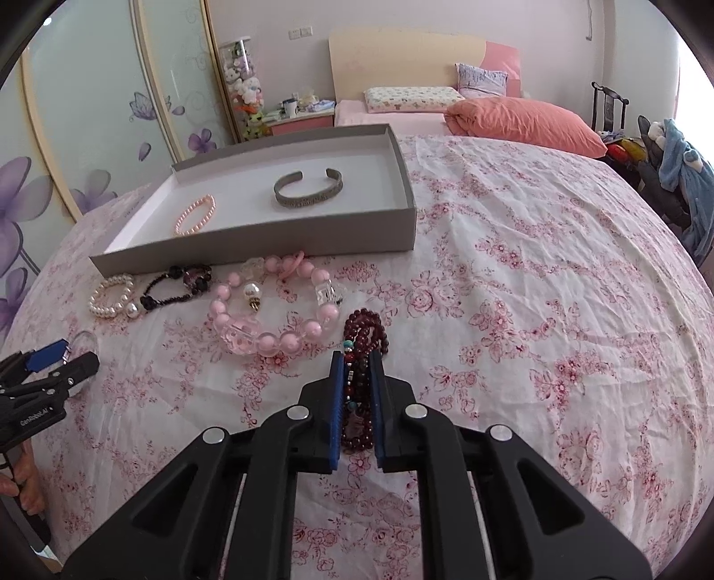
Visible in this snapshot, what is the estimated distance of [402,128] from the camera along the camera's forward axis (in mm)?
1199

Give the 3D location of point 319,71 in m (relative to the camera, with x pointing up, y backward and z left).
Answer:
(1.635, -1.569, 0.275)

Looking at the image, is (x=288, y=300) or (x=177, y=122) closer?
(x=288, y=300)

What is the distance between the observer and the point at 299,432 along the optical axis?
71mm

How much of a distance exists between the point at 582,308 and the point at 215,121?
2.24 meters

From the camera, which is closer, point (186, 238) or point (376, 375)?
point (376, 375)

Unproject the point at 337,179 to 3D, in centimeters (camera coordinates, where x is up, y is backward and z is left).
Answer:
(11.1, -26.1, 1.9)

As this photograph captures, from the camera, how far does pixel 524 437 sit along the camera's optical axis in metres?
0.10

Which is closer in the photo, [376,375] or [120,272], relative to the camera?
[376,375]

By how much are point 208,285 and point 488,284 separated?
19.5 cm

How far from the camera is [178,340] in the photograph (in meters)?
0.15

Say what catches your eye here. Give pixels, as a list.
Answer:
- dark red bead bracelet (363, 379)

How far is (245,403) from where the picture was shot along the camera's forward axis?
0.13m

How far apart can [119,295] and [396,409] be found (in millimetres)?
268

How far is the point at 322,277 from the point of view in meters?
0.17

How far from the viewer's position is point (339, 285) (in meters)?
0.17

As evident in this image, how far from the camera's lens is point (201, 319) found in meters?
0.17

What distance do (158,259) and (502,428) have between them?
0.830 feet
